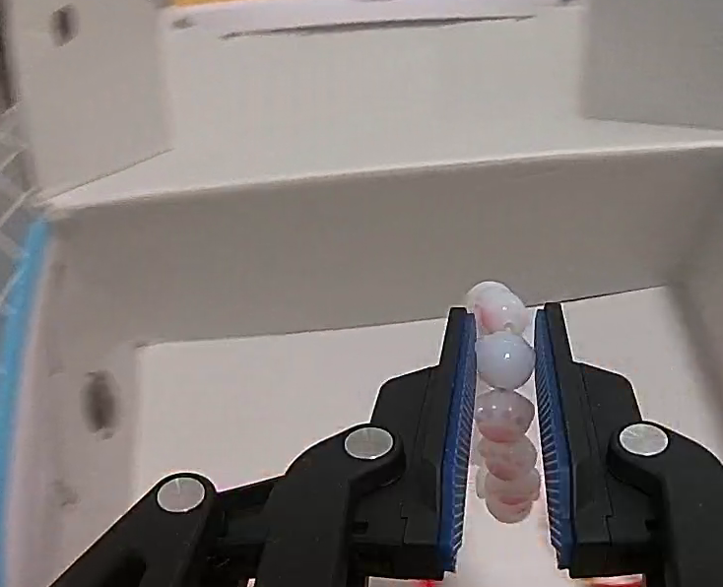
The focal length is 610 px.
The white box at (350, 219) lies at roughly 262 mm from the camera.
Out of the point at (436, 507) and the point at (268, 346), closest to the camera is the point at (436, 507).
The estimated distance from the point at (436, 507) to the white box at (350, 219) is 199 mm.
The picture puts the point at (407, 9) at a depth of 420 mm.
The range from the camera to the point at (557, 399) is 87 mm.
